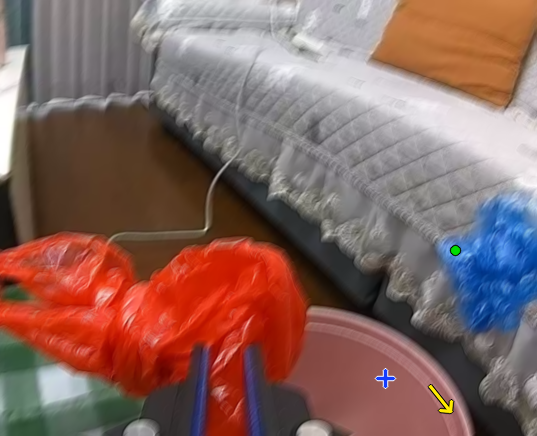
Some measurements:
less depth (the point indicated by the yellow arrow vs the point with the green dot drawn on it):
The point with the green dot drawn on it
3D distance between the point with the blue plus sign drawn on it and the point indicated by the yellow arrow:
8 cm
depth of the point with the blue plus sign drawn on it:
36 cm
